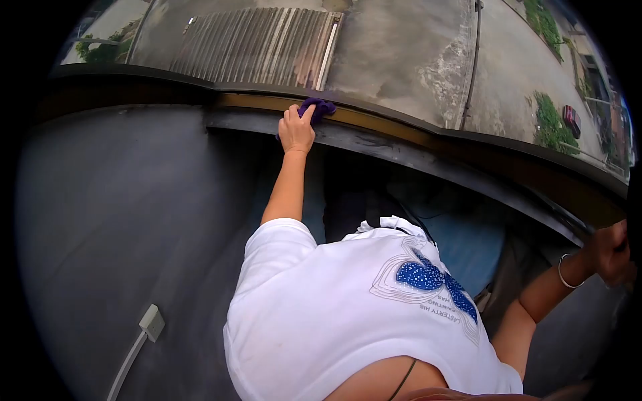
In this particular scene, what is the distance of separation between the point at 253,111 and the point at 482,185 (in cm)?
82.9

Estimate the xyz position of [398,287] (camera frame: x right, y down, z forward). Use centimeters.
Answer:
(7.8, 8.5, 21.5)

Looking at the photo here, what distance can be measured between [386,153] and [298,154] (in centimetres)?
27.2

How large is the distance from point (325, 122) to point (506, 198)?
0.816m

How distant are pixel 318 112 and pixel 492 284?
257.6 centimetres

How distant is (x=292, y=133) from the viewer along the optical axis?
456mm

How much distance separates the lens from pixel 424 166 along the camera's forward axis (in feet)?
1.947

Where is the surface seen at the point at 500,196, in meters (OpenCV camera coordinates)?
(0.720, -0.072, 0.645)

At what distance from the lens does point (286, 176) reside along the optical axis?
41.3 centimetres

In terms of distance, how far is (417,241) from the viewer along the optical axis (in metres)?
0.348

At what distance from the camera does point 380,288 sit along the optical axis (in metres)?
0.211

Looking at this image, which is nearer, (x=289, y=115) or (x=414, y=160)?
(x=289, y=115)

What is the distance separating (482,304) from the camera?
1891mm

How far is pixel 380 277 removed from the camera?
0.735ft

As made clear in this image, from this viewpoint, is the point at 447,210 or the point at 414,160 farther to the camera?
the point at 447,210

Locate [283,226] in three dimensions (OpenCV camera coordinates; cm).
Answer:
(-6.6, 1.9, 29.2)

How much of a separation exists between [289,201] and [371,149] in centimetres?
32.3

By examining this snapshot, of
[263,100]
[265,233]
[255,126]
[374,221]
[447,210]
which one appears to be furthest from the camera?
[447,210]

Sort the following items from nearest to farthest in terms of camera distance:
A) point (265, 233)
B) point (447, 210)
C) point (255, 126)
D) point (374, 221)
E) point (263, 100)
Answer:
point (265, 233) < point (374, 221) < point (263, 100) < point (255, 126) < point (447, 210)

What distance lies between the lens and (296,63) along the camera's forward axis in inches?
139.39

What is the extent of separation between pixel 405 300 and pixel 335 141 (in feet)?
1.566

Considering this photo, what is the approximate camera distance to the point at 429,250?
14.73 inches
